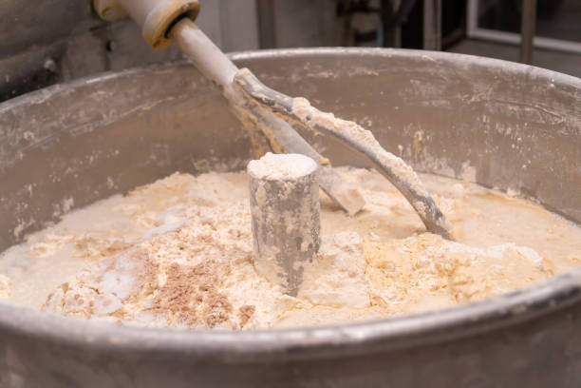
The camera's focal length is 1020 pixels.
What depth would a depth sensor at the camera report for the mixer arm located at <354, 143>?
Approximately 1.51 m.

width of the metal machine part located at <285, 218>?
Around 0.09 m, I'd say.

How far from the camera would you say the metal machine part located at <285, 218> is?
Roughly 1.34 m.

